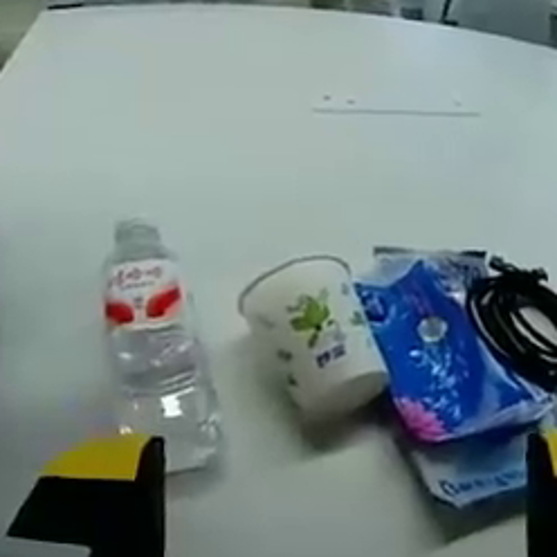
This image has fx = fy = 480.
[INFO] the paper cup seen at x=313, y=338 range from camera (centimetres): 24.4
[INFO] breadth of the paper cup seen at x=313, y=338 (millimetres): 57
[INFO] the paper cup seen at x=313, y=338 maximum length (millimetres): 92
